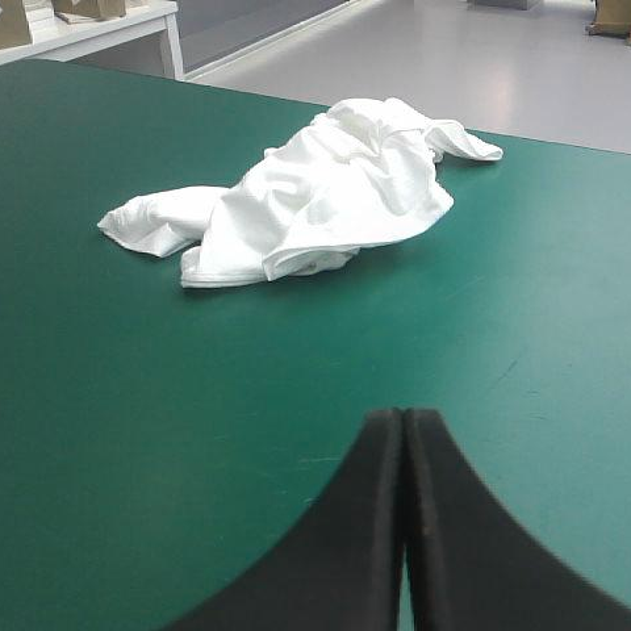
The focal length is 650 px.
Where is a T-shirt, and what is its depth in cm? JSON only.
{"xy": [317, 193], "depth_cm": 48.5}
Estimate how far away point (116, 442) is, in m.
0.356
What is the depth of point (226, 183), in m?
0.633
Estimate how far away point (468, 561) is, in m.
0.072
